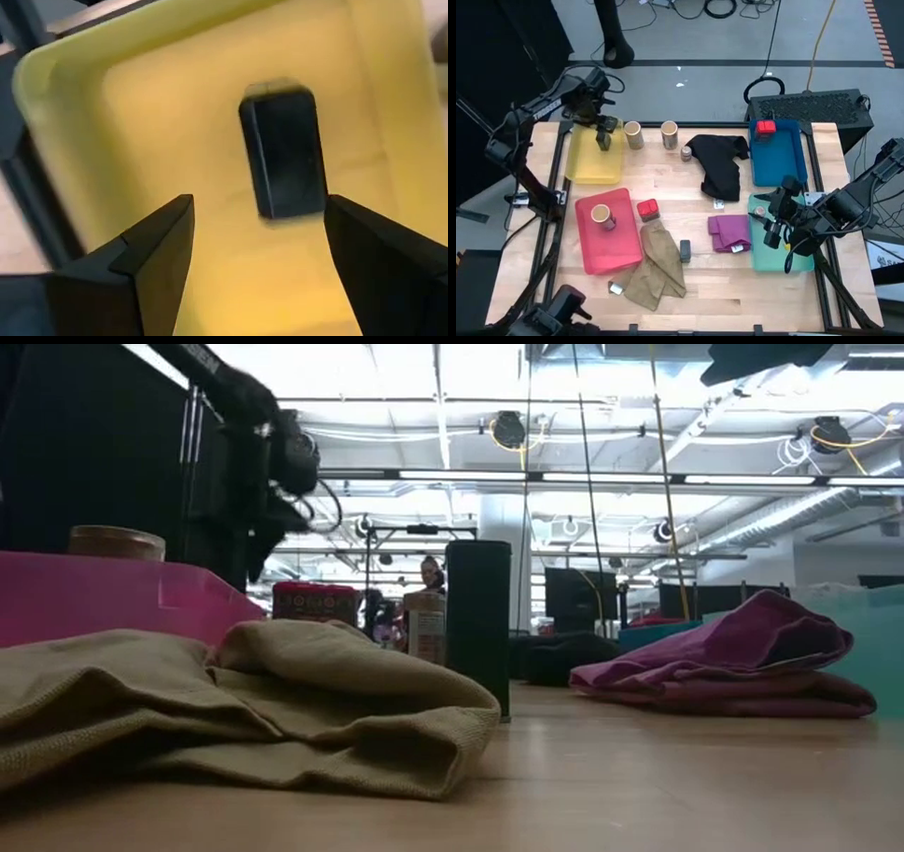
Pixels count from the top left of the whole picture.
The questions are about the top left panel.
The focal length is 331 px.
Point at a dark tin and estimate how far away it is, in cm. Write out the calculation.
Location: (283, 152)
Opposite edges: (247, 155), (320, 144)
Span in the image = √((320 − 247)² + (155 − 144)²) = 74 px
Physical span ≈ 3.1 cm
Depth = focal length × physical span ÷ span in the image = 331 × 3.1 ÷ 74 = 13.9 cm
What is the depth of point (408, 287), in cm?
6.5
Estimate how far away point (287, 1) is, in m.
0.20
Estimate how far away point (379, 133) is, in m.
0.21
